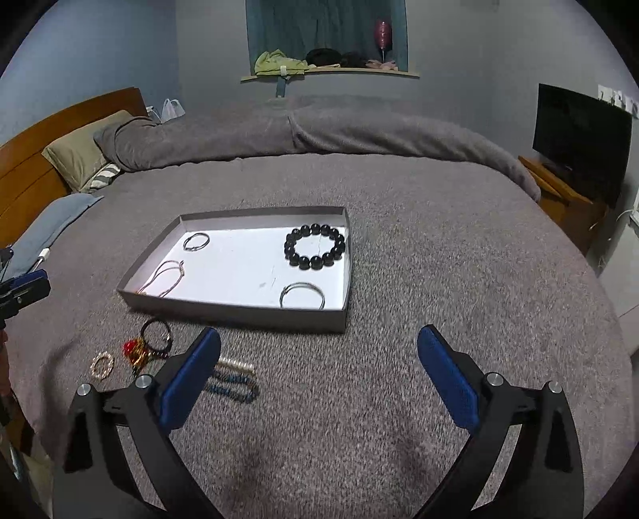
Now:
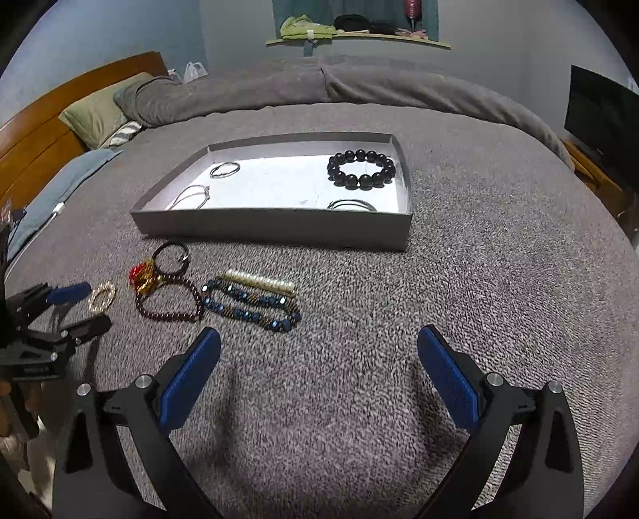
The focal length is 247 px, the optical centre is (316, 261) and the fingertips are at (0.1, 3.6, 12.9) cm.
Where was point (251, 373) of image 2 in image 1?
[226, 432]
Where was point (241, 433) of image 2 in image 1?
[223, 472]
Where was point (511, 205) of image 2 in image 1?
[455, 269]
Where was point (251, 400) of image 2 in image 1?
[228, 450]
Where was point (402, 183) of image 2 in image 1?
[348, 264]
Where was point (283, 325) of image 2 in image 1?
[246, 398]
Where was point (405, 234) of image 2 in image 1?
[341, 322]
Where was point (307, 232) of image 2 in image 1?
[263, 320]
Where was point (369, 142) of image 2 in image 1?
[324, 215]
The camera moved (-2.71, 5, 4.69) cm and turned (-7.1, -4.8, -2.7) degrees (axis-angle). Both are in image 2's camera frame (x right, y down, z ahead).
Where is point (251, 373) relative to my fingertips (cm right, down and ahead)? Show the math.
In image 1: (226, 432)
Lens distortion: too large to triangulate
Depth ~ 13.0 cm
Right of the camera ~ -3.8 cm
Down from the camera ~ 6.5 cm
Offset = (right, down, depth) - fingertips = (-3.8, 6.5, 13.0) - (0.1, 3.6, 12.9) = (-3.9, 2.9, 0.1) cm
Would the fingertips close on that exact spot? no
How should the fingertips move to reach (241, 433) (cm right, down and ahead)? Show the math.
In image 1: (223, 472)
Lens distortion: too large to triangulate
Depth ~ 10.9 cm
Right of the camera ~ -4.2 cm
Down from the camera ~ 9.6 cm
Offset = (right, down, depth) - fingertips = (-4.2, 9.6, 10.9) - (0.1, 3.6, 12.9) = (-4.3, 6.0, -2.0) cm
Would the fingertips close on that exact spot? no
